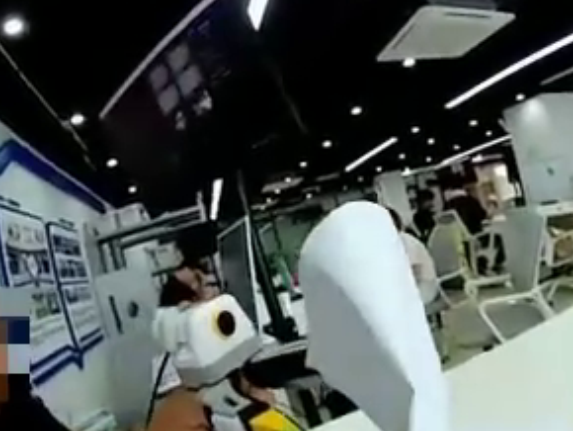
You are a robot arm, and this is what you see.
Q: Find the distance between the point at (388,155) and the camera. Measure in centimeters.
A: Approximately 542.5 cm.
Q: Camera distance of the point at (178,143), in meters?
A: Depth: 0.962 m.
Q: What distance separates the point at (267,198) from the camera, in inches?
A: The point at (267,198) sits about 224.5 in away.
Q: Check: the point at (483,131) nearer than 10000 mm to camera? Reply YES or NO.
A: YES
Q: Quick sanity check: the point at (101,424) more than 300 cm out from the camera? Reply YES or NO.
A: NO
